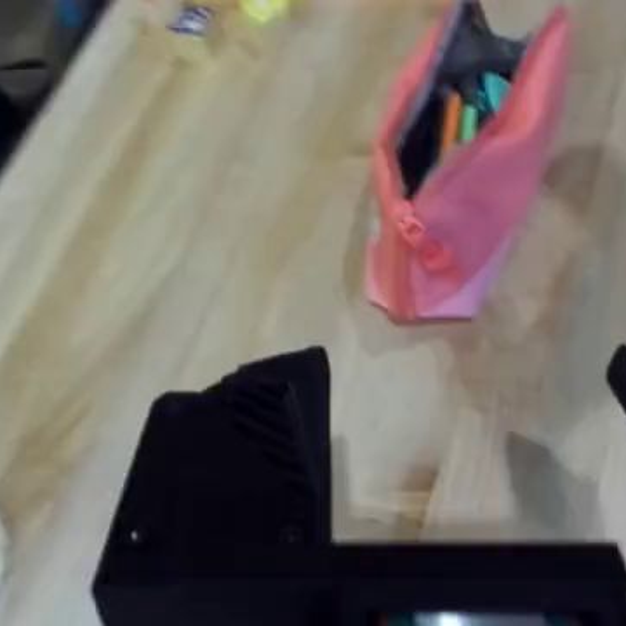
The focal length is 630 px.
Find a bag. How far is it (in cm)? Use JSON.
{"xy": [454, 207], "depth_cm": 37.1}
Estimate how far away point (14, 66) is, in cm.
163.3
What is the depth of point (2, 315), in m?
0.472
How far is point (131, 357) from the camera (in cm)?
44.6
